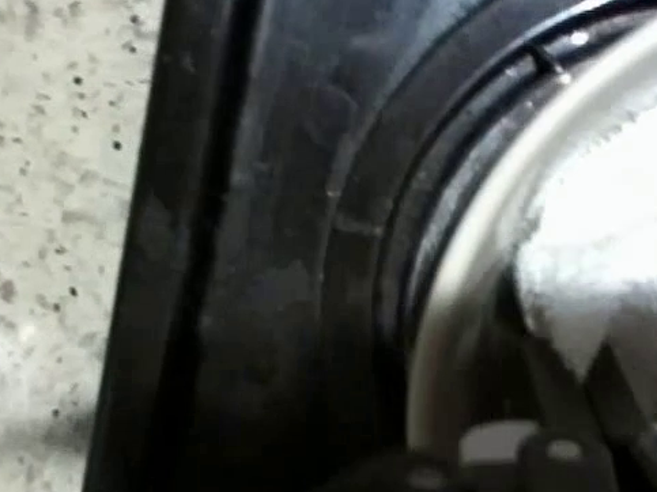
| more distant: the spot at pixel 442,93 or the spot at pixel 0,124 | spot at pixel 0,124 |
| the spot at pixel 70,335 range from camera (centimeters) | 30.5 |
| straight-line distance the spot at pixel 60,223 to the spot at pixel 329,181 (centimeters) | 9.4 |
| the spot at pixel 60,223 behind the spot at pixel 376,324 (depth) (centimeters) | 4.5 |
